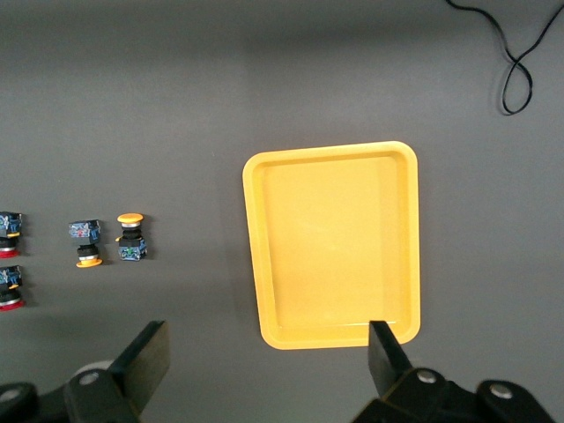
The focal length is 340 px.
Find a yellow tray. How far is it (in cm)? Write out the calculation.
Pixel: (335, 242)
Edge pixels: (328, 147), (344, 346)
Size in pixels = √((344 − 328)² + (346 − 147)²) = 200 px
Real size ≈ 33.4 cm
Distance = focal length × real size / size in pixels = 340 × 33.4 / 200 = 56.8 cm
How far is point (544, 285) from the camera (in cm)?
55.8
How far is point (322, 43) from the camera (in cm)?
51.1
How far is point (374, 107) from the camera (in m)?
0.52
